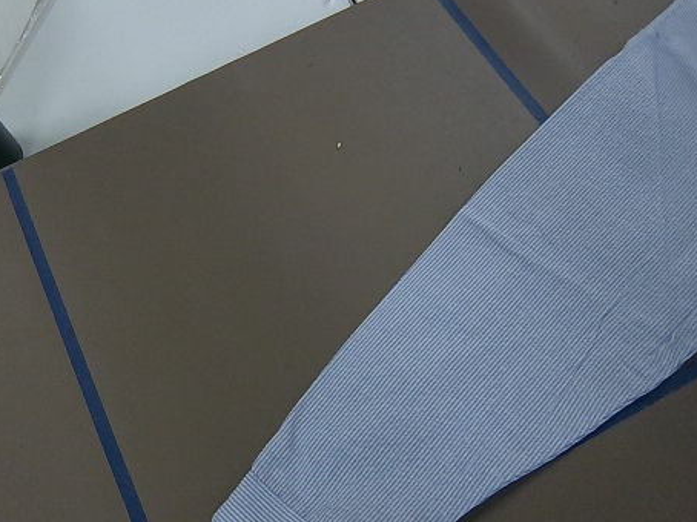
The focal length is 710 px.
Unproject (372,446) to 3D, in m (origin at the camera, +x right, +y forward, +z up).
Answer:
(0.016, 0.476, -0.123)

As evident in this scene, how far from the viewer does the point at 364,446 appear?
0.476 m

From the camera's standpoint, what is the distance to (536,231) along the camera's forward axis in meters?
0.537

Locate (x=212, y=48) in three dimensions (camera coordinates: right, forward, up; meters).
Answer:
(-0.145, 0.757, 0.227)

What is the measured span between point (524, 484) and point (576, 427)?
52 mm

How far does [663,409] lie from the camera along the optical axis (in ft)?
1.582

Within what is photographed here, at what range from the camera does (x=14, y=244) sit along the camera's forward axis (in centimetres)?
55.3

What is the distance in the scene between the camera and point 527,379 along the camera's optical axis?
492 mm

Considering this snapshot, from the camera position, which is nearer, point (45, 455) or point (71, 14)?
point (45, 455)

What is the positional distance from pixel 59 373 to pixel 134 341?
0.058m

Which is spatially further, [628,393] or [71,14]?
[71,14]

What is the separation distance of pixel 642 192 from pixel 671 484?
21.1cm

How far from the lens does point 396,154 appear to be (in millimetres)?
572

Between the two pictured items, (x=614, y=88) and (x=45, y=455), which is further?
(x=614, y=88)

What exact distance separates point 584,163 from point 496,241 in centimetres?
9.6

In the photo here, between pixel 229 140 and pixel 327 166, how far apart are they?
8.6cm

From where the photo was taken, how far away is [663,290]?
0.515m

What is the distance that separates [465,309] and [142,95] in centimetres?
42.6

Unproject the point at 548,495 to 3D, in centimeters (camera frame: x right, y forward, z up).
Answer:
(12.8, 46.3, -15.0)

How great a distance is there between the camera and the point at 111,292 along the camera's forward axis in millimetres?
533

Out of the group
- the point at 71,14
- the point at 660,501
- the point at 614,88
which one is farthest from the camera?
the point at 71,14

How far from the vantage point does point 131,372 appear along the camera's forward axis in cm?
50.7

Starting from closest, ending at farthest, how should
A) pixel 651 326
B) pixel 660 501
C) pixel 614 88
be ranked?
pixel 660 501, pixel 651 326, pixel 614 88
